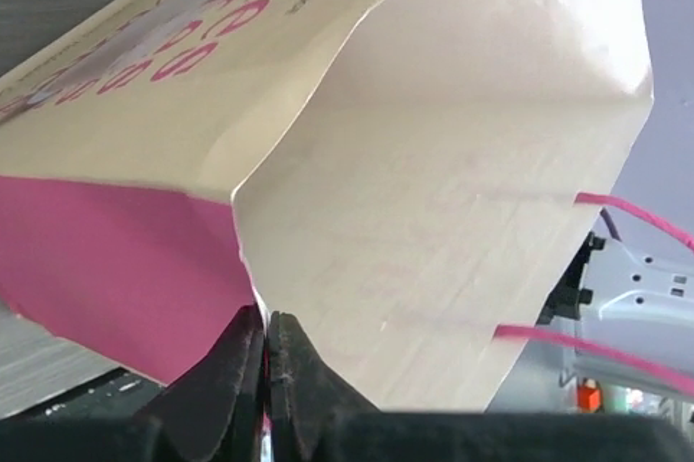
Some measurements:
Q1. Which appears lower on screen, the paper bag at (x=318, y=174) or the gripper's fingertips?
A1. The gripper's fingertips are lower in the shot.

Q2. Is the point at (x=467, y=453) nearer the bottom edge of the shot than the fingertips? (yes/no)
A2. Yes.

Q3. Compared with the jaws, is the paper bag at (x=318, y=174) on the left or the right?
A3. Right, I think.

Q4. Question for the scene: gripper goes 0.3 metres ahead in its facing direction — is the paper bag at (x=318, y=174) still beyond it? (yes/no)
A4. no

